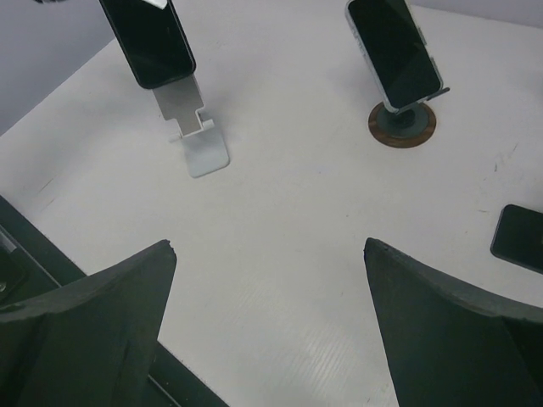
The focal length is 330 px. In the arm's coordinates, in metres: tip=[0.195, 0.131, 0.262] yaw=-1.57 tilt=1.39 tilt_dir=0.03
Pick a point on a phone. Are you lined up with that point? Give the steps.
Phone: at (148, 38)
Where the gripper would land, going straight down: (316, 333)
Offset right in the image: about -0.160 m
Offset up in the image: about 0.303 m
Image right, in the arm's axes = (cos(yaw), sin(yaw)) = (cos(-1.57), sin(-1.57)) = (0.001, -1.000)
Image up, in the arm's axes = (-sin(yaw), cos(yaw)) = (1.000, 0.001)
Move = offset right * image right + offset up * image up = -0.160 * (0.001, -1.000) + 0.303 * (1.000, 0.001) = (0.303, 0.160) m
Target = tip + move = (0.195, 0.131) + (0.303, 0.160) = (0.498, 0.291) m
Length of the move = sqrt(0.303^2 + 0.160^2) = 0.343 m
Lined up (within 0.02 m)? 0.343 >= 0.02, so no
